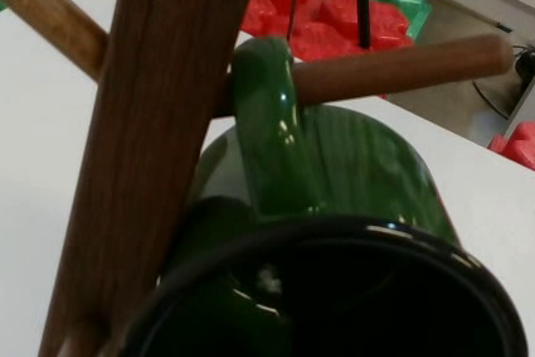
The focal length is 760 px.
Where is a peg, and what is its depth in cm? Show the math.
Location: (417, 68)
Edges: (296, 84), (513, 53)
Apparent size = sqrt((513 - 296)**2 + (84 - 53)**2) = 219 px
Physical size ~ 4.5 cm
Distance = focal length * physical size / apparent size = 760 * 4.5 / 219 = 15.6 cm
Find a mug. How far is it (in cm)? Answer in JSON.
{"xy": [327, 319], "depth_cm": 24.3}
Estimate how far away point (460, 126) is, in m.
2.04
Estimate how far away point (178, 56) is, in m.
0.15
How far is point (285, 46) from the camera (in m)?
0.17
